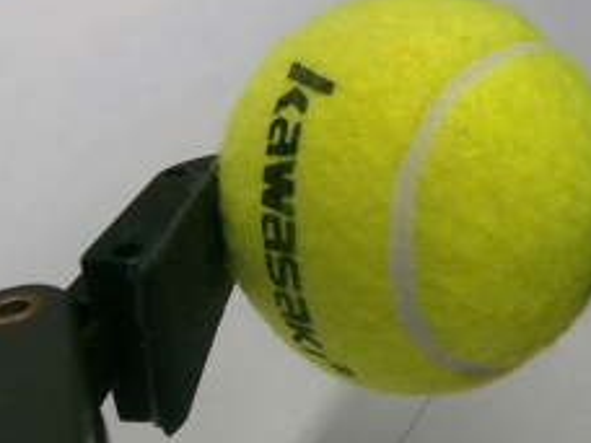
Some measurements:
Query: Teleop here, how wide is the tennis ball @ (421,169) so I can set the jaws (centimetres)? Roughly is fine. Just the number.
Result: 6
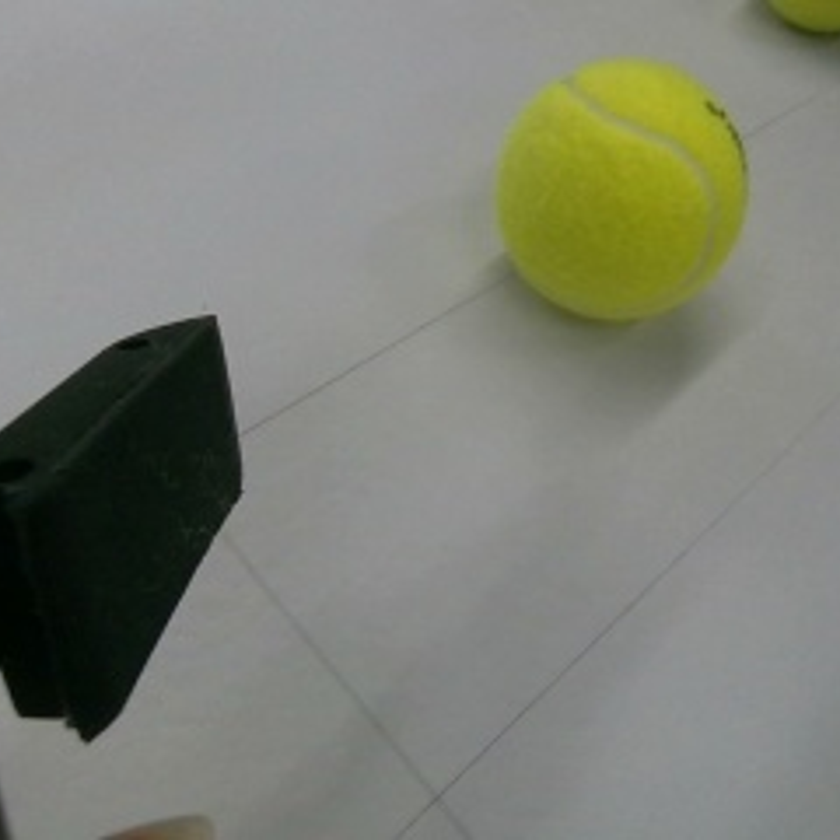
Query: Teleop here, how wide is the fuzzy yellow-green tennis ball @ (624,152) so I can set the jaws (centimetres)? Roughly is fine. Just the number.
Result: 6
